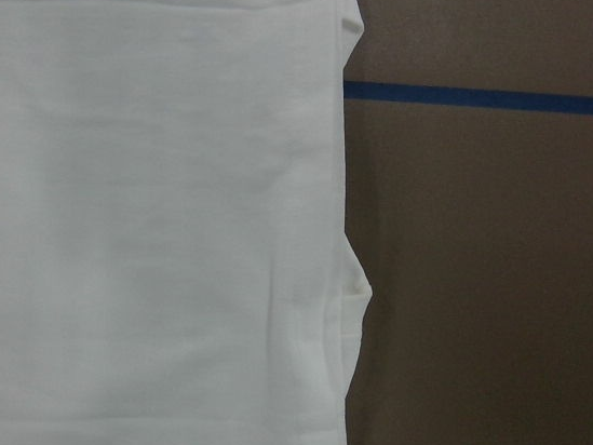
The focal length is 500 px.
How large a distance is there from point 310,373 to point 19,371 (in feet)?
0.507

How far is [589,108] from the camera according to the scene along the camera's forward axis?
27.8 cm

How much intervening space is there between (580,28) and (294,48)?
161mm

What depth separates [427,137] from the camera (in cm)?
27.5

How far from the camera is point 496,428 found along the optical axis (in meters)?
0.270

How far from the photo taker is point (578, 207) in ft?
0.904

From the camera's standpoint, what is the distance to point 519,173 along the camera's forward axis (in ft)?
0.905

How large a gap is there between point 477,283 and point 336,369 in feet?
0.294

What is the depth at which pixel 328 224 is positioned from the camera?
0.268 m

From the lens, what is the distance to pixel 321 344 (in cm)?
26.4

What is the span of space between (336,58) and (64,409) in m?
0.237

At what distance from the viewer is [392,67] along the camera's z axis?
276 millimetres

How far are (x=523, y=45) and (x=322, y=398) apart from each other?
8.71 inches

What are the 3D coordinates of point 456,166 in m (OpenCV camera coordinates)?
(0.088, -0.031, 0.275)

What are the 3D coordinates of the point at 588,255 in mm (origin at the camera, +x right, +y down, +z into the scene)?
(158, 18, 274)

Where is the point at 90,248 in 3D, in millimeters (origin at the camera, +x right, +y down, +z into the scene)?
(-110, 14, 265)

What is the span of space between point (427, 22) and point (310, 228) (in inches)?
5.20

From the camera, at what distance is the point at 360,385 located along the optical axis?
0.269 metres
